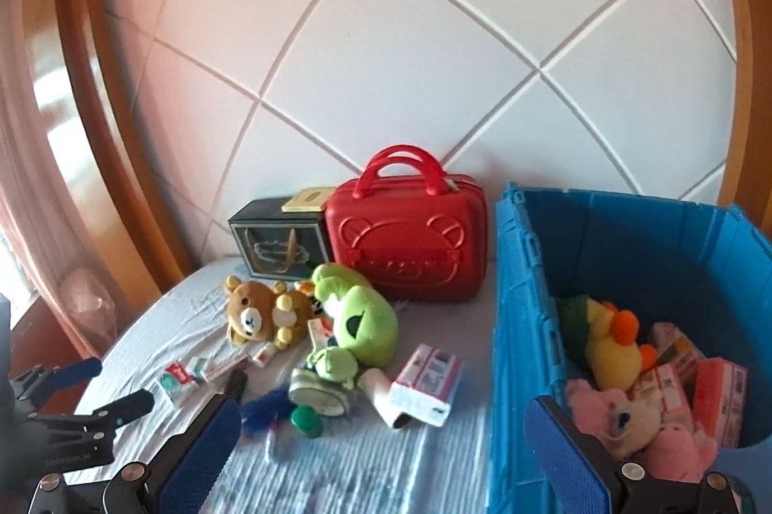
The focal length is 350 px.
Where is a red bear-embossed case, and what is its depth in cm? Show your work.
Pixel: (413, 234)
Endpoints: (327, 223), (486, 223)
Size in the image = 486 − 327 = 159 px
Physical size ≈ 28.9 cm
Depth = focal length × physical size ÷ size in the image = 350 × 28.9 ÷ 159 = 63.6 cm
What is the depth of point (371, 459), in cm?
47.2
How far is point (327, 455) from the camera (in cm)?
48.5
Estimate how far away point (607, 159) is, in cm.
55.9
